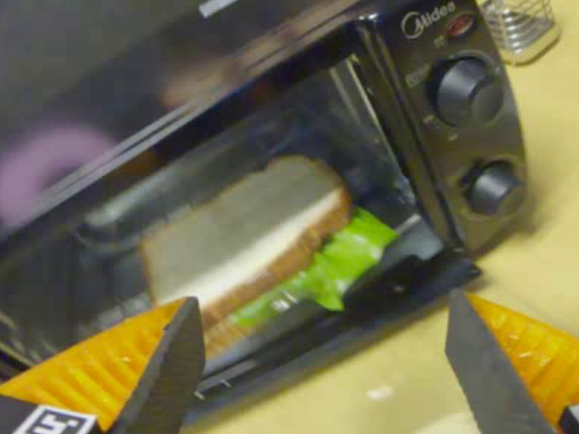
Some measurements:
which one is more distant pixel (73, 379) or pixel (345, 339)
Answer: pixel (345, 339)
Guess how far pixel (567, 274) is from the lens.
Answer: 9.6 inches
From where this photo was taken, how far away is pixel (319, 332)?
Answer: 10.2 inches
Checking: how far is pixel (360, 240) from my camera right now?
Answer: 9.2 inches
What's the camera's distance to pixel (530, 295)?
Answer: 9.7 inches
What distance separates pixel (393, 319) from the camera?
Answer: 10.0 inches
